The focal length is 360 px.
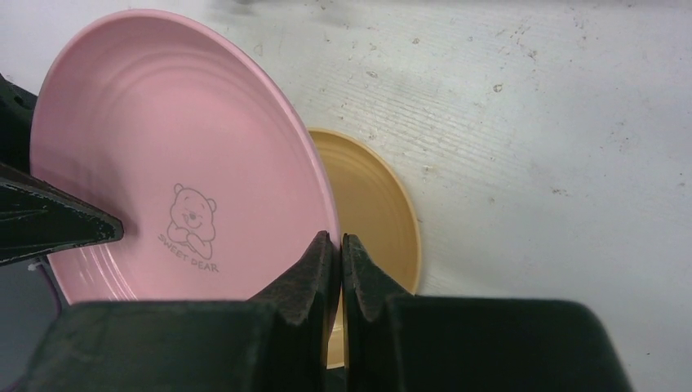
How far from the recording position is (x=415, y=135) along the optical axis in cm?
29.4

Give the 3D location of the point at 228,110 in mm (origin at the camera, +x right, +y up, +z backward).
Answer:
(-53, 39, -163)

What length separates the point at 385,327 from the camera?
1.64 inches

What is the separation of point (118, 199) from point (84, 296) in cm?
6.5

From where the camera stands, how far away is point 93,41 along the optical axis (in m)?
0.162

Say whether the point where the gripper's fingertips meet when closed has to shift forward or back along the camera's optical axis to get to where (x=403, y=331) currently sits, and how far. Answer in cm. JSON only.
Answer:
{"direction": "back", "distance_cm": 11.2}

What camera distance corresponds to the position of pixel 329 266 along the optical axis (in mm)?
113

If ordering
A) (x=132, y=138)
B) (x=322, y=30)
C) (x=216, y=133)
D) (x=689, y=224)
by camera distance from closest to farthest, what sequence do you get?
(x=216, y=133) < (x=132, y=138) < (x=689, y=224) < (x=322, y=30)

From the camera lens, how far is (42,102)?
7.22 inches

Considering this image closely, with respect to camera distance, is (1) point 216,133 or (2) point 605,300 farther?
(2) point 605,300

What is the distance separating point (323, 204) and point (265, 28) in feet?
0.896

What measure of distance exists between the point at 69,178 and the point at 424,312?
245mm

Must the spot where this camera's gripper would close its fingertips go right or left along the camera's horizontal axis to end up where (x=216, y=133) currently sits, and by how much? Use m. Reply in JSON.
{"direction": "left", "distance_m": 0.058}

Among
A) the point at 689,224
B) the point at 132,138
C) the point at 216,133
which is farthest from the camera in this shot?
the point at 689,224

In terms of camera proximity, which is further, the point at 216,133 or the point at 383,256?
the point at 383,256

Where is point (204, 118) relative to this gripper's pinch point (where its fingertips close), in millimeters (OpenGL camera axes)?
(-64, 55, -21)

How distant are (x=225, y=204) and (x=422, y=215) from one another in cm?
16.7

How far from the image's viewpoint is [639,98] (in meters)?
0.242

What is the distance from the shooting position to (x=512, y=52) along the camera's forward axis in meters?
0.271

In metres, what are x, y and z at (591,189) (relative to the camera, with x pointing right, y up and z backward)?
(0.176, 0.004, -0.250)

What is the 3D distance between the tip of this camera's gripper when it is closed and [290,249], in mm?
26

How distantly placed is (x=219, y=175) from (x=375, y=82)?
18.2cm

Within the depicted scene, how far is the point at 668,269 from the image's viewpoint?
233 mm

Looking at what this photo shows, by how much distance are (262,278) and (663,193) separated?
26.6cm

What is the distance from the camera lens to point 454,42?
0.286 meters

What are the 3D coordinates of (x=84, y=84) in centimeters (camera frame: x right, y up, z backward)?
(-13.4, 5.7, -18.1)
